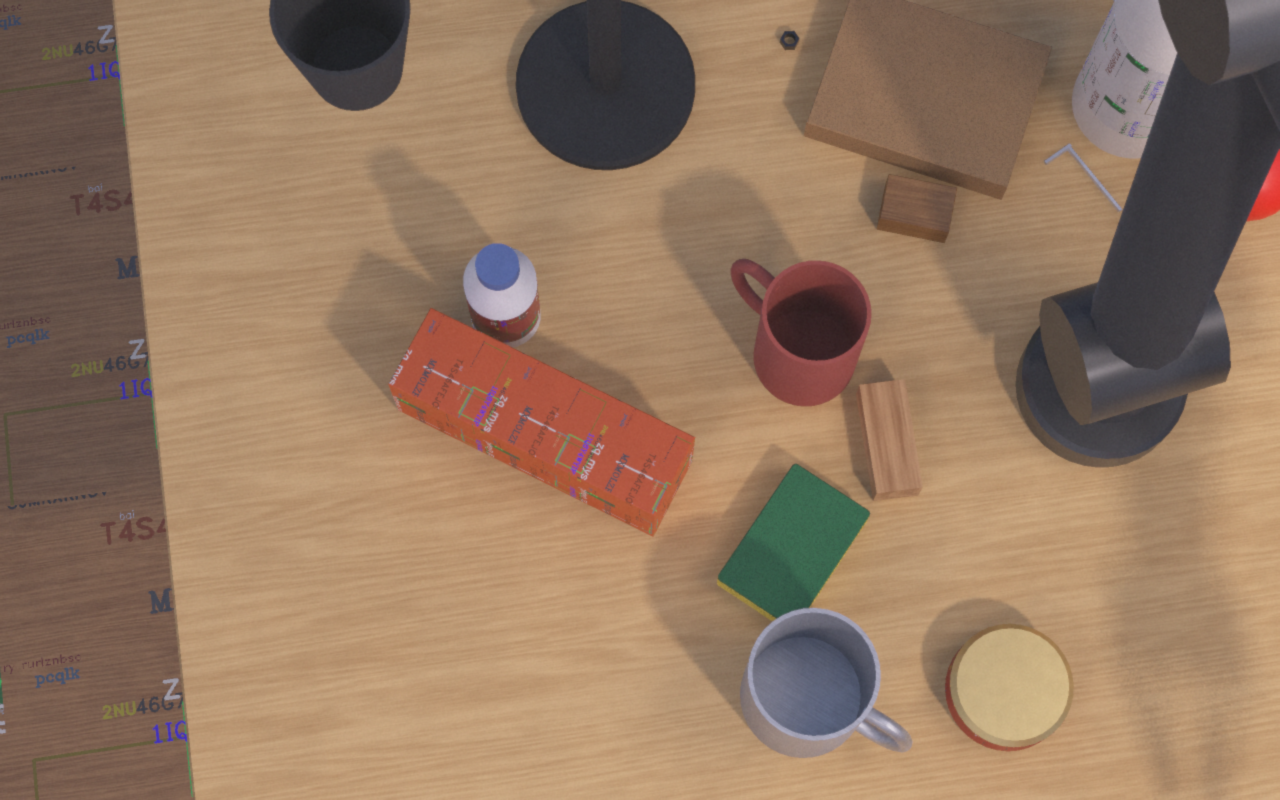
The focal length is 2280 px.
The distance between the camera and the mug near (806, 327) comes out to 1.66 metres.
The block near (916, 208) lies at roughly 1.66 metres from the camera.
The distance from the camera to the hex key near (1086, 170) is 1.69 metres.
